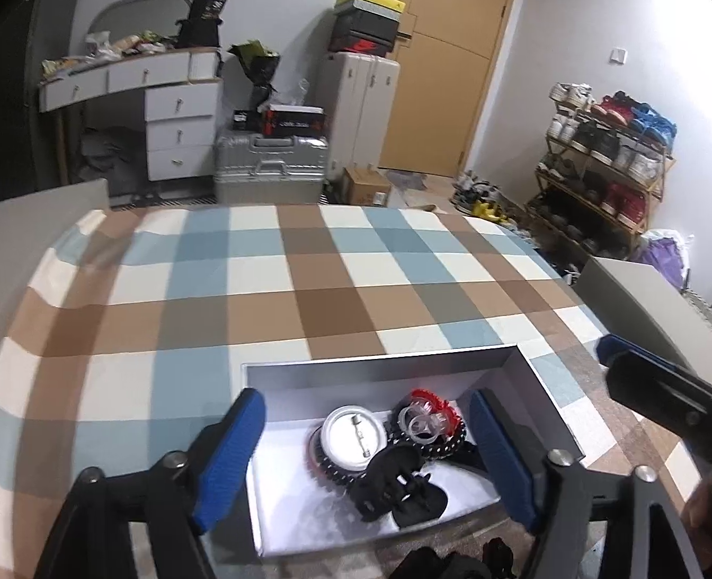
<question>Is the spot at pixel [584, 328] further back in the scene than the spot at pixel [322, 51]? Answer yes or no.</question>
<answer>no</answer>
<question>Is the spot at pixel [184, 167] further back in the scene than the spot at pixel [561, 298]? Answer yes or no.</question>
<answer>yes</answer>
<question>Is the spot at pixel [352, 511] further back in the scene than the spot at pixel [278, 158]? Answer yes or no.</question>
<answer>no</answer>
